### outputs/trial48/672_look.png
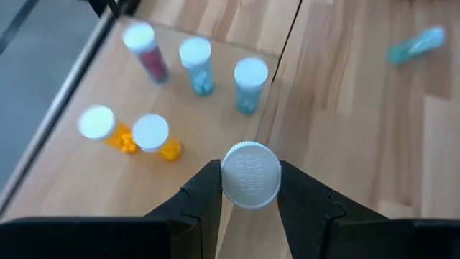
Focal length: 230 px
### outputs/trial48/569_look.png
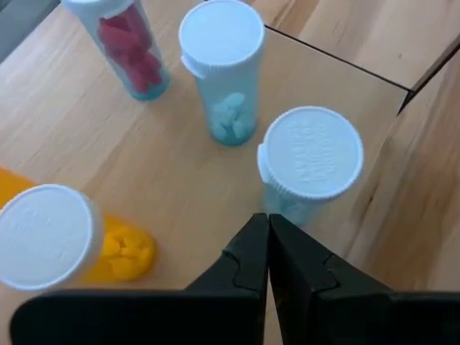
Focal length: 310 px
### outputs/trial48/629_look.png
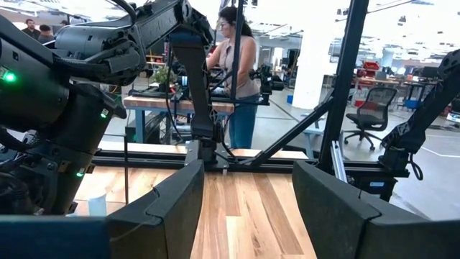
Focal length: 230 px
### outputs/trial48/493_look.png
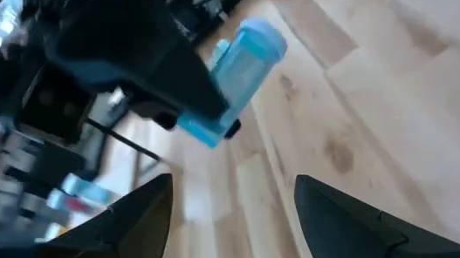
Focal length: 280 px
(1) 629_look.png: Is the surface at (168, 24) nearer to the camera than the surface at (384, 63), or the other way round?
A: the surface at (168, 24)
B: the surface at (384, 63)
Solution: A
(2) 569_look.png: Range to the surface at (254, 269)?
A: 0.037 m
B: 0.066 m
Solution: B
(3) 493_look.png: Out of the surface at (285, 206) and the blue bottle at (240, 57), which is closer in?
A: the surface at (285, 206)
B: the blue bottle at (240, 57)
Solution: B
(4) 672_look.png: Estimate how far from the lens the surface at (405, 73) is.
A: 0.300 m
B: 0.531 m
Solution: A
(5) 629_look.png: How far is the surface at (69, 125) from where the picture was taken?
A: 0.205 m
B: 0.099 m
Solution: A
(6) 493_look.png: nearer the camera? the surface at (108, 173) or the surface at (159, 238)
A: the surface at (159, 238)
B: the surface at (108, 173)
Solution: A
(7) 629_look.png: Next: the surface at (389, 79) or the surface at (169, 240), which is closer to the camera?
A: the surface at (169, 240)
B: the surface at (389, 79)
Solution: A
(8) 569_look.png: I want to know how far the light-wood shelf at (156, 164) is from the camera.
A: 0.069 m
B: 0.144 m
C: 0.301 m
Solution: B
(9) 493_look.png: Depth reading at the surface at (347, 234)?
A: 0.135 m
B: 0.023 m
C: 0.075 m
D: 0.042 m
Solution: C
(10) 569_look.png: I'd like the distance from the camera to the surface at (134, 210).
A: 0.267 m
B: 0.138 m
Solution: B
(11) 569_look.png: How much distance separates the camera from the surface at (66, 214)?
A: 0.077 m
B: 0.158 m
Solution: A
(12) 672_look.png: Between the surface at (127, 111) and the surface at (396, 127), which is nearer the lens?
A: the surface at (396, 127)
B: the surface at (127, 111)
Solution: B
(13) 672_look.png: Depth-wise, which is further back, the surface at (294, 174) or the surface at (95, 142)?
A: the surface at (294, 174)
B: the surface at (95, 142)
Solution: B
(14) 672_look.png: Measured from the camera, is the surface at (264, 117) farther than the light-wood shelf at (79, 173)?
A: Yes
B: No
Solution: A
